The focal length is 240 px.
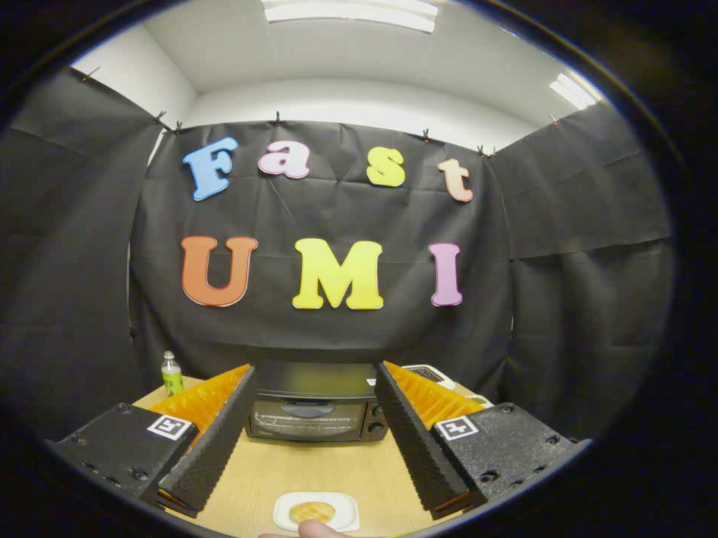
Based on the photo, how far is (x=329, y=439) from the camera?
0.424m

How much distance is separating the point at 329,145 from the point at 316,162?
5.94 inches

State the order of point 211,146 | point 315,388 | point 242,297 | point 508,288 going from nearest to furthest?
1. point 315,388
2. point 242,297
3. point 211,146
4. point 508,288

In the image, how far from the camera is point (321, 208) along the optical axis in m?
0.976

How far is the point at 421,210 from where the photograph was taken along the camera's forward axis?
1.097 m

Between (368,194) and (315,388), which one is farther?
(368,194)

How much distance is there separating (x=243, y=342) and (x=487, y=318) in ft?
3.536

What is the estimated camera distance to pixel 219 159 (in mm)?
897

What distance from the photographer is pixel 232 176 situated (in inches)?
35.48

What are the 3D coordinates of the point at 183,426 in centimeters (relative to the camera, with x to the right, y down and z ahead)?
(-5.8, 6.4, 5.1)

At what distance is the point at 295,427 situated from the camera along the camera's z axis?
41.0 cm

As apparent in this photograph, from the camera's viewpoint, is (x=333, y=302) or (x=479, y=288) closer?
(x=333, y=302)

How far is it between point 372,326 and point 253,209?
710mm

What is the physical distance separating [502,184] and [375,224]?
935 mm

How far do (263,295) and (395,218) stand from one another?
66.7 centimetres

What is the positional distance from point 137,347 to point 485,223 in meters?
1.788

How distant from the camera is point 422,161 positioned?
3.909 ft

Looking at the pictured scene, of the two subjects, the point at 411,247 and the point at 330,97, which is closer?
the point at 411,247

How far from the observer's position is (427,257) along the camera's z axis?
3.392 ft

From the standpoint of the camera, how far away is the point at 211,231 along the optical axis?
0.833 metres

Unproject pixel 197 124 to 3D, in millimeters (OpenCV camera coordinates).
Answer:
(-972, -1113, 1047)

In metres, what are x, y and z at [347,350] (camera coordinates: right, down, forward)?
(-0.035, 0.341, 0.856)

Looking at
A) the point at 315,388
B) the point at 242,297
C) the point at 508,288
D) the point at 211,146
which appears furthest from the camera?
the point at 508,288
